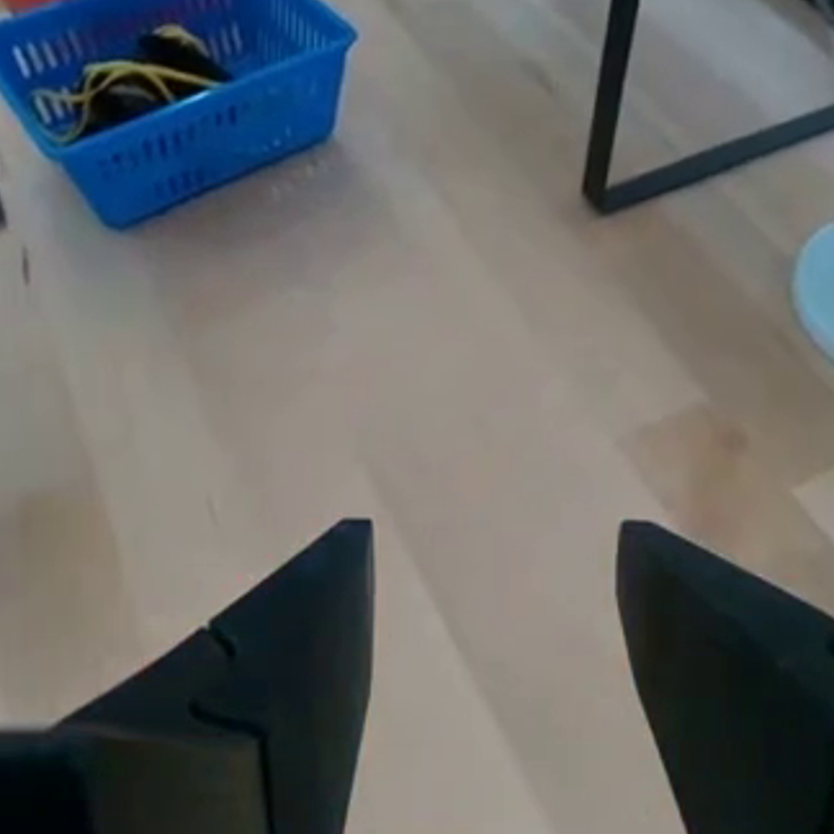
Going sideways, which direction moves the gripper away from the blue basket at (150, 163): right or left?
right

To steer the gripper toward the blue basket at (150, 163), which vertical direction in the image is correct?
up

